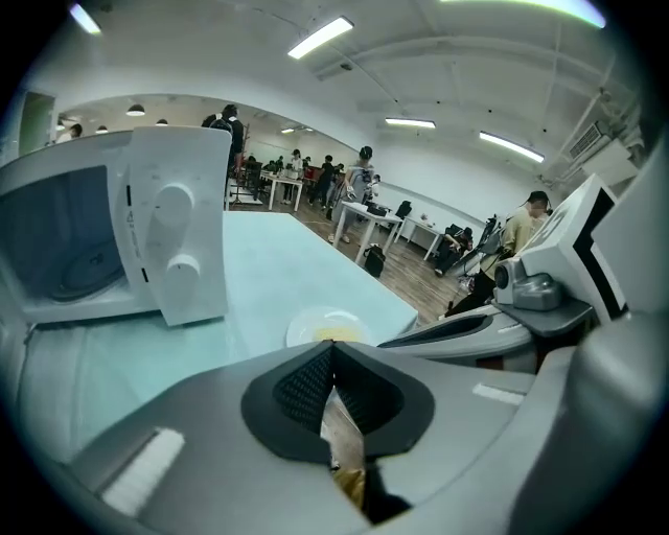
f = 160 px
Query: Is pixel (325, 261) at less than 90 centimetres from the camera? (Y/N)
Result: Y
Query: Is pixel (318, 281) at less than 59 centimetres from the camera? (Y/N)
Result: Y
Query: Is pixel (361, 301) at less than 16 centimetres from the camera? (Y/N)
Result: N
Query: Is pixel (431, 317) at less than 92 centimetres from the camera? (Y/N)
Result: N
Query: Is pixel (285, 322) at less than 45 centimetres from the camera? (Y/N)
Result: Y
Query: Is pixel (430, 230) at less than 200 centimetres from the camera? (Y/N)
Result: N
